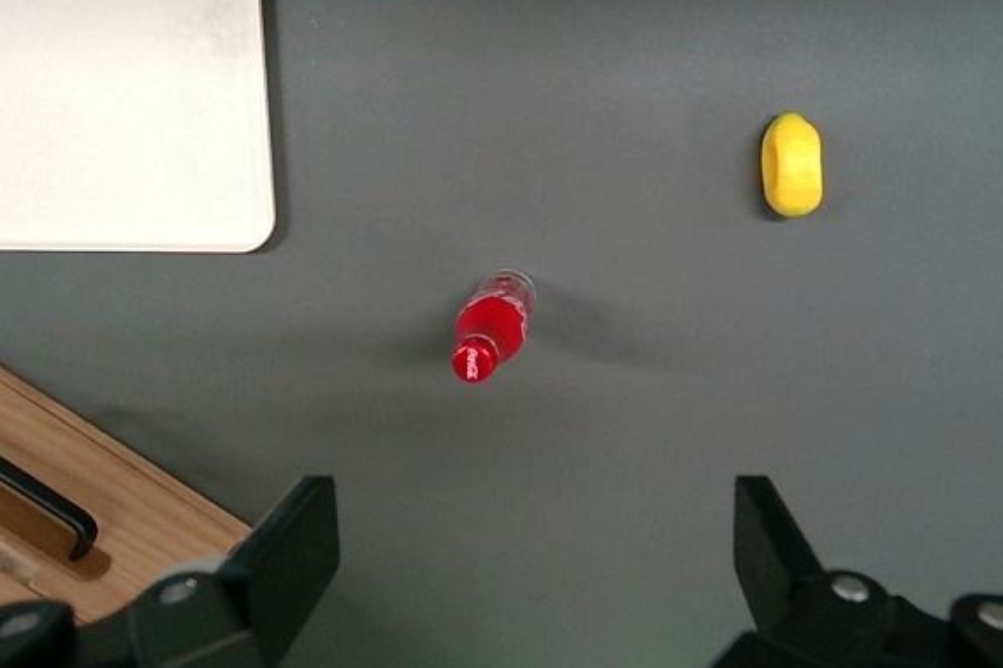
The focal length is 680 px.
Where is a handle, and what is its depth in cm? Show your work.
Position in the image: (13, 477)
Edges: (14, 464), (91, 549)
Apparent size = sqrt((91 - 14)**2 + (549 - 464)**2) = 115 px
Actual size ~ 9.3 cm
Distance = focal length * actual size / apparent size = 680 * 9.3 / 115 = 55.0 cm
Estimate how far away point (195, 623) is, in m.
0.09
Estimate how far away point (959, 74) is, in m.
0.58
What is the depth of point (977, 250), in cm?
60.3
